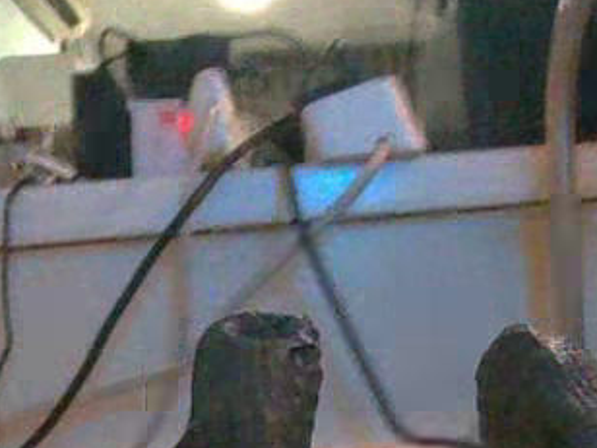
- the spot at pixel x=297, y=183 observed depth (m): 0.514
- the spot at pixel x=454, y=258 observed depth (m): 0.534
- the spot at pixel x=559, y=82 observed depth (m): 0.479
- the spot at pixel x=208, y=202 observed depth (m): 0.520
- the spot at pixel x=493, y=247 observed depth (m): 0.535
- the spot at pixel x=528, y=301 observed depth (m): 0.529
